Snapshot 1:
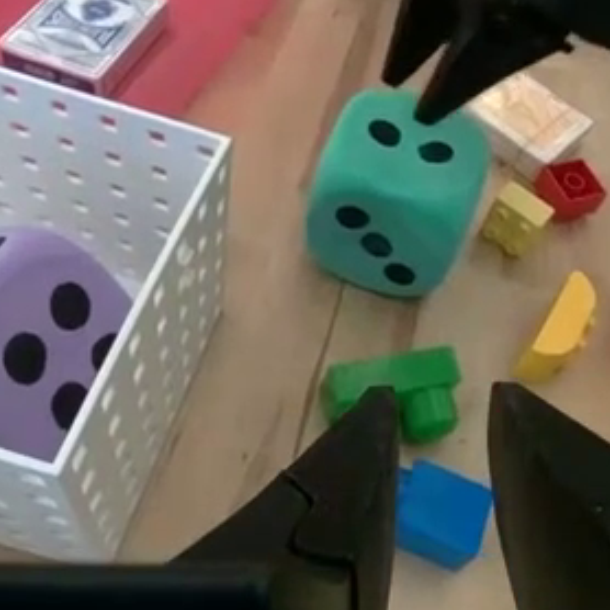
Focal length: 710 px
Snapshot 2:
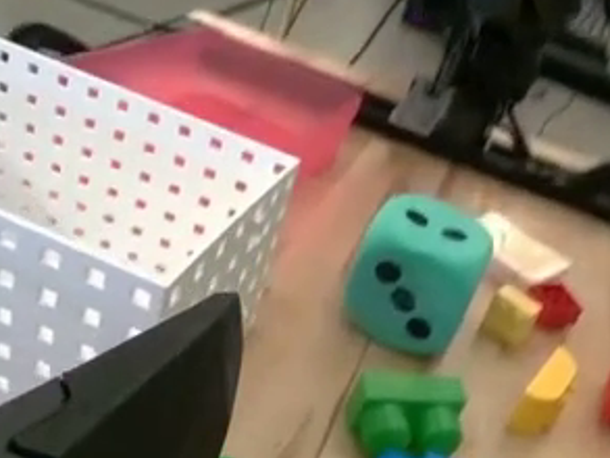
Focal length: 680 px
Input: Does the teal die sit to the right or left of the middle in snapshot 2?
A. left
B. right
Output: B
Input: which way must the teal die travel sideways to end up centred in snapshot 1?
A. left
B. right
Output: A
